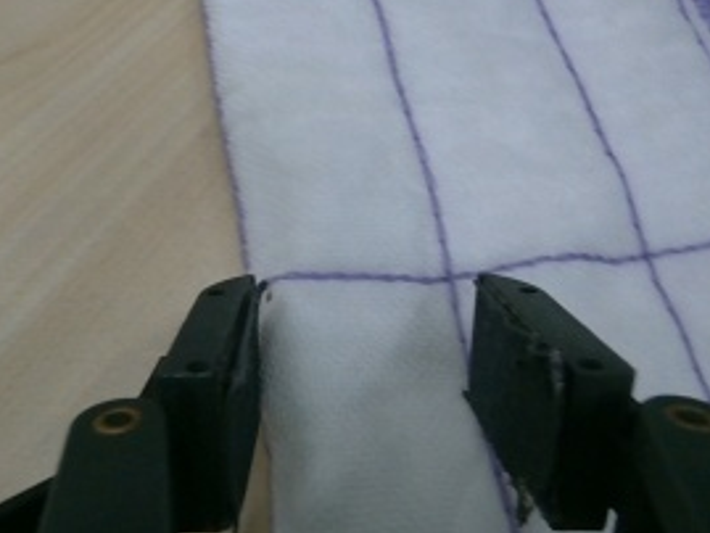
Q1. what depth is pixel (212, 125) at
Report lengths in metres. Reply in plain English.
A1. Its depth is about 0.140 meters.

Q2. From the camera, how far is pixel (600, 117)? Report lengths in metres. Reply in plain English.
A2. Around 0.150 meters.

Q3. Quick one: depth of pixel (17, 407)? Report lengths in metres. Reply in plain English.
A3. The camera is 0.109 meters from pixel (17, 407).

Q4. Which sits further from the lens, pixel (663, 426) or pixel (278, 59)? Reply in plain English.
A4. It would be pixel (278, 59).

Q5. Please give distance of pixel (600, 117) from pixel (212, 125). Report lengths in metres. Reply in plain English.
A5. Straight line: 0.098 meters.

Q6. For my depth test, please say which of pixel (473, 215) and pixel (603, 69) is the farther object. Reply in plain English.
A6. That would be pixel (603, 69).

